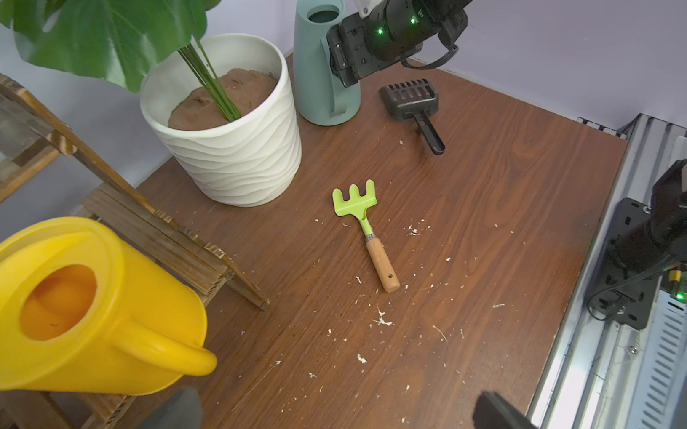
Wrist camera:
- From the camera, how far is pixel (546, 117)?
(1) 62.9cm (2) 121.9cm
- 1
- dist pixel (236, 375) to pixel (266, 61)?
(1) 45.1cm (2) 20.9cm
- 1
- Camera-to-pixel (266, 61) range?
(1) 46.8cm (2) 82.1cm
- 1
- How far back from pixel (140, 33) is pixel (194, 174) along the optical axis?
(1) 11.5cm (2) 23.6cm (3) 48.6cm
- 2
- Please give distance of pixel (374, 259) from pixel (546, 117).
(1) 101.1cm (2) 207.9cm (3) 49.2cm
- 3
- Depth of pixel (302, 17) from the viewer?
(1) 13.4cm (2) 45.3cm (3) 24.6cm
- 2
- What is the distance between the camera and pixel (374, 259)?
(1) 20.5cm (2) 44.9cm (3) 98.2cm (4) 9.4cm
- 2
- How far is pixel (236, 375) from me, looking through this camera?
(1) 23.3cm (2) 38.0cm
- 2
